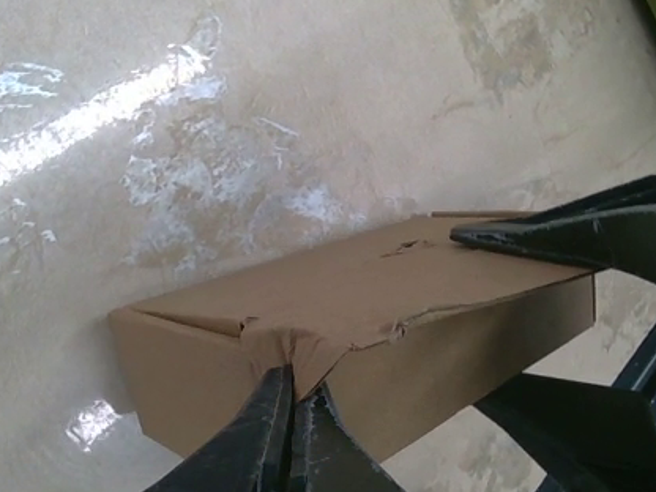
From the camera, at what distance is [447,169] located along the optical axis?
35.0 centimetres

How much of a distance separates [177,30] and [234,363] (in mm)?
160

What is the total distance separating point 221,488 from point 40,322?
18.3 centimetres

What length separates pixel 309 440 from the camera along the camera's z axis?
0.10 meters

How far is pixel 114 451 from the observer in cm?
24.5

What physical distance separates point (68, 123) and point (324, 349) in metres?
0.16

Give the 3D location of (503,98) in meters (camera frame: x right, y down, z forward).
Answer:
(0.107, -0.089, 0.378)

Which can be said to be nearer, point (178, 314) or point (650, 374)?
point (178, 314)

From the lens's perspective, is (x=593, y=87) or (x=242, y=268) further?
(x=593, y=87)

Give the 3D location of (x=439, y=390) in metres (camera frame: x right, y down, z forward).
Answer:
(0.034, 0.044, 0.185)

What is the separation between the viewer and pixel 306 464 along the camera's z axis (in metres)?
0.09

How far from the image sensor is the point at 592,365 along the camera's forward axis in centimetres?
42.2

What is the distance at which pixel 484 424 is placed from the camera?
1.186ft

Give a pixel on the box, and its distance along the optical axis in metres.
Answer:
(447, 306), 0.168 metres

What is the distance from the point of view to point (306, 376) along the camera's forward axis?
0.466 feet

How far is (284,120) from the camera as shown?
294 millimetres

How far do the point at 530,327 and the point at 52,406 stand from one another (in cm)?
18.1
